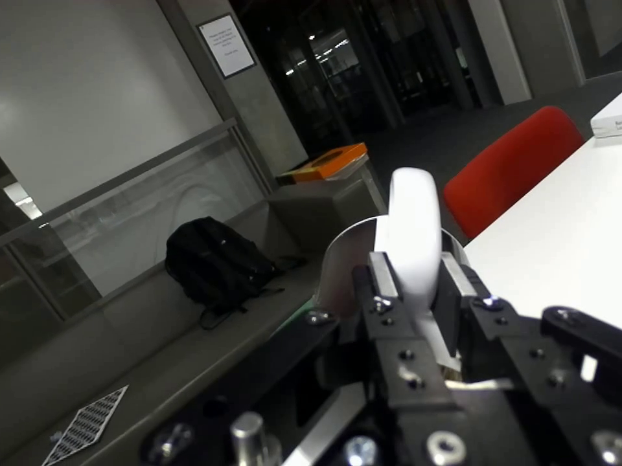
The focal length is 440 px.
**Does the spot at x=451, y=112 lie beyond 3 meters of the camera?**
yep

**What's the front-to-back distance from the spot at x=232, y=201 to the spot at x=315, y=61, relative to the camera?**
The spot at x=315, y=61 is 2.95 meters farther back.

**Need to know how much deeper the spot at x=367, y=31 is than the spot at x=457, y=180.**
Approximately 4.35 meters.

